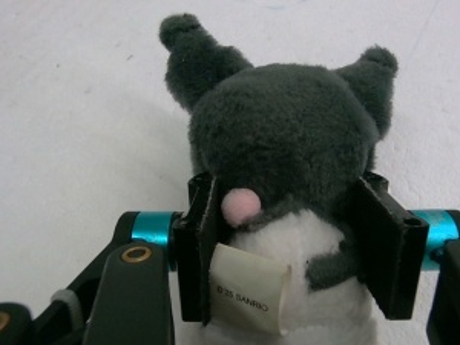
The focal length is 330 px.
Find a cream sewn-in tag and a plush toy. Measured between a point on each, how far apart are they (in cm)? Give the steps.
Cream sewn-in tag: at (250, 289), depth ≈ 7.2 cm
Plush toy: at (285, 154), depth ≈ 7.8 cm
Gap across the image ≈ 3.1 cm
Depth gap = 7.8 - 7.2 = 0.6 cm
Straight-line distance = √(gap across the image² + depth gap²) = √(3.1² + 0.6²) = 3.2 cm
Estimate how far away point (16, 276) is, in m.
0.146
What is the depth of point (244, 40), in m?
0.204
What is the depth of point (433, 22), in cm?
20.4
